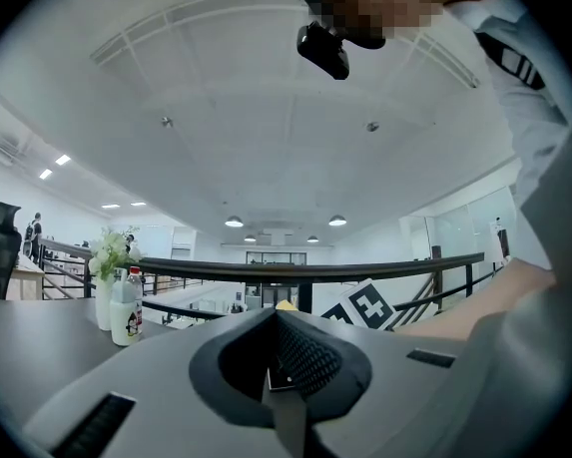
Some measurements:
1. I want to know how far the spot at (x=274, y=188) is from the camera. [m]
4.40
2. I want to know how far the spot at (x=361, y=125) is from the camera. [m]
2.43
3. I want to know how far the spot at (x=181, y=236) is from the camera. [m]
4.99
